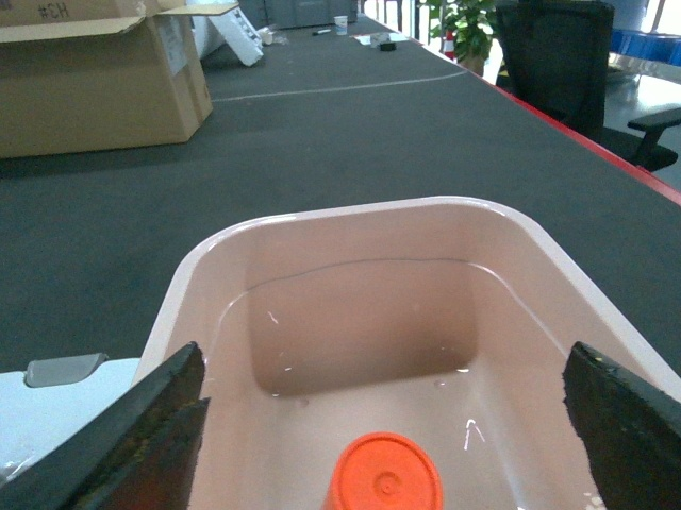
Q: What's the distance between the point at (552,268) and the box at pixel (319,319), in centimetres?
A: 17.6 centimetres
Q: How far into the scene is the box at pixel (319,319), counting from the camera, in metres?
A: 0.342 metres
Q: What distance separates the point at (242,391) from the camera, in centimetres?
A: 32.1 centimetres
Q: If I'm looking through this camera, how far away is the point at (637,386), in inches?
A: 3.1 inches
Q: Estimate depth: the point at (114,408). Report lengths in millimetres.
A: 75 millimetres
